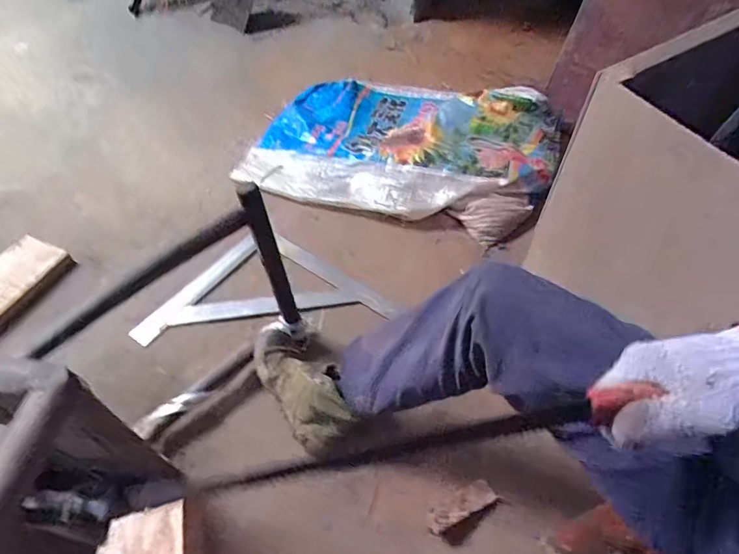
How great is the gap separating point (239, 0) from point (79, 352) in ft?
4.712

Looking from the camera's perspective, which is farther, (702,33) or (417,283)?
(417,283)

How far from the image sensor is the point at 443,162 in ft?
3.915

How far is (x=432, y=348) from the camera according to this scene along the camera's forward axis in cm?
65.4

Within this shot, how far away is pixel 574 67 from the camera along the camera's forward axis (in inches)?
52.55

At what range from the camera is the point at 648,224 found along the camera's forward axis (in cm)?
65.2

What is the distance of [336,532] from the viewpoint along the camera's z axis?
0.775m

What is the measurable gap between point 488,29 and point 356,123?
1.977 feet

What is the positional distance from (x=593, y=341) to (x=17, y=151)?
1.695 meters

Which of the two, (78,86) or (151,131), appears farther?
(78,86)

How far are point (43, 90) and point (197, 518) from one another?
1.636 meters

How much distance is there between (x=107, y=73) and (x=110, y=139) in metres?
0.312

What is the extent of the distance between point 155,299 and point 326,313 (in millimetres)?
374

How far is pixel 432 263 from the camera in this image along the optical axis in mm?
1200

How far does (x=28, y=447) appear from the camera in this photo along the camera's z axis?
48.6cm

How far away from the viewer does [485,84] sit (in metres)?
1.893

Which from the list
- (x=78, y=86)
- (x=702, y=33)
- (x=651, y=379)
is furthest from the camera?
(x=78, y=86)

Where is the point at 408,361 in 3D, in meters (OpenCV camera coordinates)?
(0.057, 0.124, 0.683)

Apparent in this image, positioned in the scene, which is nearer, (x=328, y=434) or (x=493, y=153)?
(x=328, y=434)

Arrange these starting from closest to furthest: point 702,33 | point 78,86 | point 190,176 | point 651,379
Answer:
point 651,379, point 702,33, point 190,176, point 78,86

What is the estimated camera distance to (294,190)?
123.9 cm

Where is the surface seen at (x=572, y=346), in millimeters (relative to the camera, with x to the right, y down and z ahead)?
(227, 78, 524)

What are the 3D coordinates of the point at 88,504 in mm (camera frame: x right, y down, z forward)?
(-453, 367, 756)
